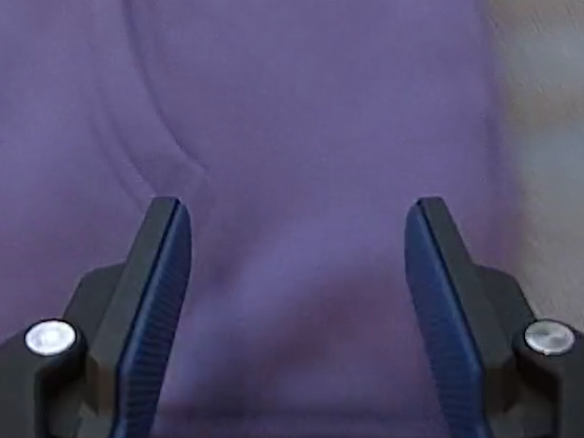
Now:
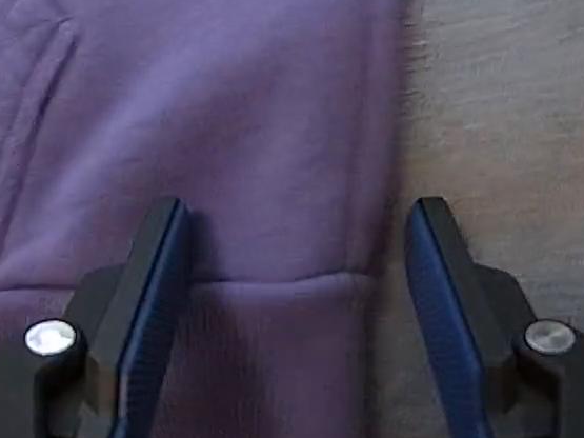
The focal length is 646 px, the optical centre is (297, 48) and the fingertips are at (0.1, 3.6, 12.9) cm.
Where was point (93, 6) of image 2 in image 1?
[211, 155]
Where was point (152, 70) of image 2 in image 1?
[276, 234]
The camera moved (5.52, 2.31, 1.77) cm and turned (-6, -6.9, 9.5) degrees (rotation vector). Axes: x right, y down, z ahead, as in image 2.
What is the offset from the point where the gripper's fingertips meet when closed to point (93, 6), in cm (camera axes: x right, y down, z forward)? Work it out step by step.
Same point in image 1: (211, 155)
Lens distortion: small
With the camera's turn undone = (211, 155) rotated by (6, 6.9, -9.5) degrees = (302, 92)
Parallax in x = 302 - 93 = 209 px
Pixels from centre = 302 - 297 = 5 px
Depth = (focal length × move right - pixels from centre × move ahead) / parallax = (646 × 5.52 - 5 × 1.77) / 209 = (3565.92 - 8.85) / 209 = 3557.07 / 209 = 17.0 cm
Right of the camera ≈ -5.6 cm
Down from the camera ≈ -1.1 cm
From the fingertips = (right, down, depth) - fingertips = (-5.6, -1.1, 17.0) - (0.1, 3.6, 12.9) = (-5.7, -4.7, 4.1) cm
Between the fingers? no
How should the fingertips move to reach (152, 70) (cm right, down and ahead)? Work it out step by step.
Same point in image 1: (276, 234)
Lens distortion: small
With the camera's turn undone = (276, 234) rotated by (6, 6.9, -9.5) degrees = (378, 158)
Parallax in x = 378 - 152 = 226 px
Pixels from centre = 378 - 297 = 81 px
Depth = (focal length × move right - pixels from centre × move ahead) / parallax = (646 × 5.52 - 81 × 1.77) / 226 = (3565.92 - 143.37) / 226 = 3422.55 / 226 = 15.1 cm
Right of the camera = (x - centre x) × depth / focal length = (152 - 297) × 15.1 / 646 = -3.4 cm
Down from the camera = (y - centre y) × depth / focal length = (70 - 48) × 15.1 / 646 = 0.5 cm
From the fingertips = (right, down, depth) - fingertips = (-3.4, 0.5, 15.1) - (0.1, 3.6, 12.9) = (-3.5, -3.1, 2.2) cm
Between the fingers? no
